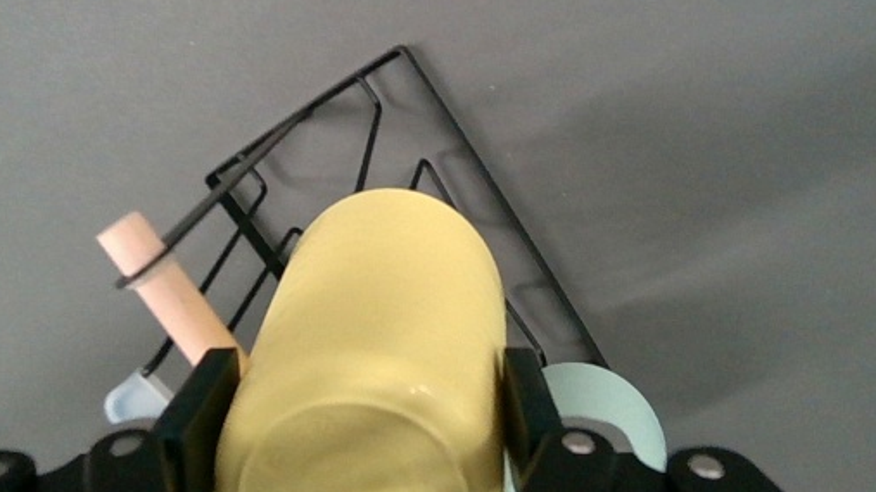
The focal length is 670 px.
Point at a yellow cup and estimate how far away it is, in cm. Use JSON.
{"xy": [363, 439], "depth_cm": 12.0}
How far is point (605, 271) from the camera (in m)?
0.36
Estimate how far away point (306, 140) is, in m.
0.36
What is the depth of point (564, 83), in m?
0.33
